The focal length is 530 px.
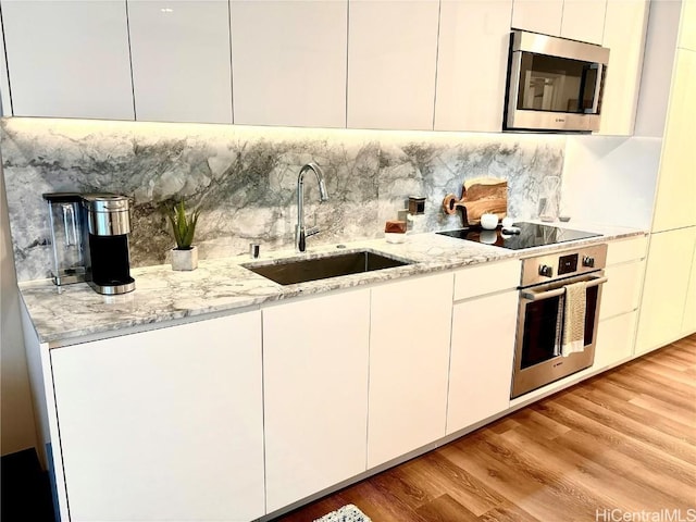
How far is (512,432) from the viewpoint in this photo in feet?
8.94

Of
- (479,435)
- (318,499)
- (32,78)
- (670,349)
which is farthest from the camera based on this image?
(670,349)

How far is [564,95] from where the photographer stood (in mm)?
2832

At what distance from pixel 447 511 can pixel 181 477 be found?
1.09 m

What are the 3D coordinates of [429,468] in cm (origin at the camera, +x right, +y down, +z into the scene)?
(37, 95, 241)

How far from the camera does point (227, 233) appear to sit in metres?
2.31

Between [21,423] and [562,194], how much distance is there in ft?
11.2

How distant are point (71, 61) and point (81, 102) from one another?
0.39 feet

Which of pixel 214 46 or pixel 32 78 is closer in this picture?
pixel 32 78

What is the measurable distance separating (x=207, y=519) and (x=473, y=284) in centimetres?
144

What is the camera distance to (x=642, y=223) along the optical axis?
3.28 m

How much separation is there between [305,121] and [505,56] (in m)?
1.17

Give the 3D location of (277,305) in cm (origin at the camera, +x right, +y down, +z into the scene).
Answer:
(-24, 15, 182)

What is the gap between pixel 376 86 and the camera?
2.20m

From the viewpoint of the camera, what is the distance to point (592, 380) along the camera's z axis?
337 centimetres

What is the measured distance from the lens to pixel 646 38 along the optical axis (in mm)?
3160

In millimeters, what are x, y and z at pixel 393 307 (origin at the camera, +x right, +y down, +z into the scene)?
(183, 187, 2125)

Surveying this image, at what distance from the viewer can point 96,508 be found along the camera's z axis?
1571 mm

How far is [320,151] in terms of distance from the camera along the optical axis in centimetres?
251

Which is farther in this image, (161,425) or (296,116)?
(296,116)

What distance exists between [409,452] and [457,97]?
1.67m

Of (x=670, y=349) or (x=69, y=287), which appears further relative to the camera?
(x=670, y=349)

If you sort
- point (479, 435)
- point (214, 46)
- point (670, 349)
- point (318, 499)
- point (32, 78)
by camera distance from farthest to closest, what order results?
1. point (670, 349)
2. point (479, 435)
3. point (318, 499)
4. point (214, 46)
5. point (32, 78)
